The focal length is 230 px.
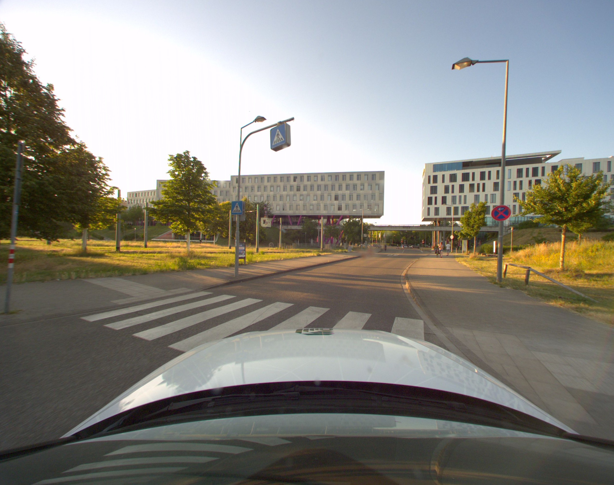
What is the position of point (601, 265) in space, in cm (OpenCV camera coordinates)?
(1505, 125, 1193)

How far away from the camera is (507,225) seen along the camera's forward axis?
190 feet

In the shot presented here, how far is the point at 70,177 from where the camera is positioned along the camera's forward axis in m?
11.4

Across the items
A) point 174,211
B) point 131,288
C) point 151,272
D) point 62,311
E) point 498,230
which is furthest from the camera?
point 498,230

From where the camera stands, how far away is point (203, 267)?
1200 cm

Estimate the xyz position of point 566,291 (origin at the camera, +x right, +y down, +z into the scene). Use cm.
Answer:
(717, 141, 645)

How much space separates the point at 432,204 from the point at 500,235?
1998 centimetres

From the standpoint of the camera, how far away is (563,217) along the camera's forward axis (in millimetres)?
11130

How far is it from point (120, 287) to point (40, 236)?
882 cm

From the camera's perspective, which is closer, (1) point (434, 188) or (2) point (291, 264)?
(2) point (291, 264)

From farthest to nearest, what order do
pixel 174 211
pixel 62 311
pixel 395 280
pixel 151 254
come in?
pixel 151 254, pixel 174 211, pixel 395 280, pixel 62 311

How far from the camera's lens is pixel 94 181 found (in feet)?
43.7

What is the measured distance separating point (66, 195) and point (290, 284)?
38.4 feet

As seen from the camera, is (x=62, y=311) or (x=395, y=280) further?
(x=395, y=280)

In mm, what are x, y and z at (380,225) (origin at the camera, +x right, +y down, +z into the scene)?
(20982, -4638, 69601)

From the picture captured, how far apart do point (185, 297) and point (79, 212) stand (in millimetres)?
12039

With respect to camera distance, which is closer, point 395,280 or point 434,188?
point 395,280

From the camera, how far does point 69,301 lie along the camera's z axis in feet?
18.6

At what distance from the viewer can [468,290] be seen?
683 centimetres

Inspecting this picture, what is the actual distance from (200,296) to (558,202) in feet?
51.5

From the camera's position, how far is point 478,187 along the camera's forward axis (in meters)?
69.8

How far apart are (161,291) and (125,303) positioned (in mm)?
1198

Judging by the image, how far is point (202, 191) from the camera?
1763 cm
